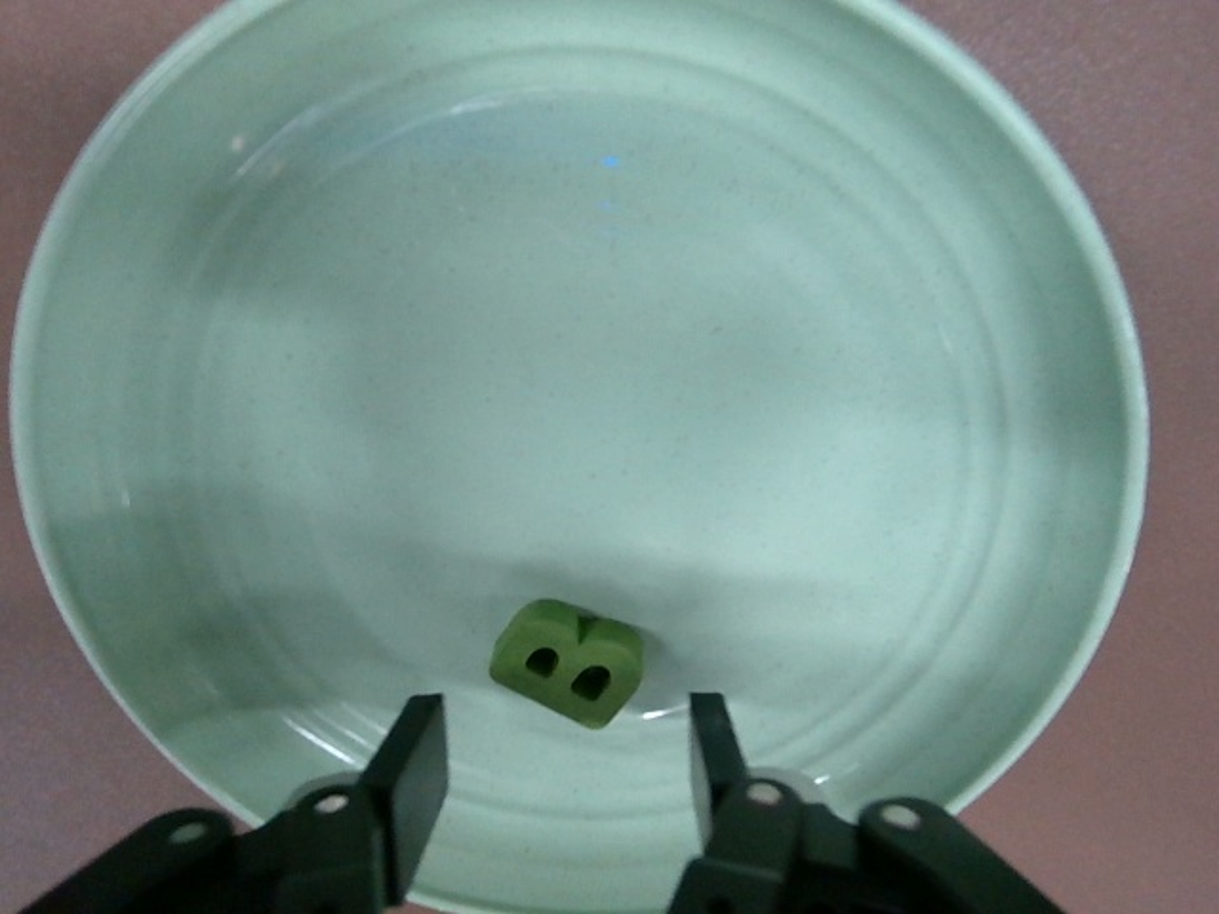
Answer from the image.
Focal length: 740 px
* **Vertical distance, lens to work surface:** 0.140 meters
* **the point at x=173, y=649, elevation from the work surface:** 0.019 meters
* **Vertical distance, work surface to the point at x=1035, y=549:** 0.015 meters
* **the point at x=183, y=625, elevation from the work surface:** 0.016 meters
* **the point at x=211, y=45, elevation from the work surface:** 0.026 meters
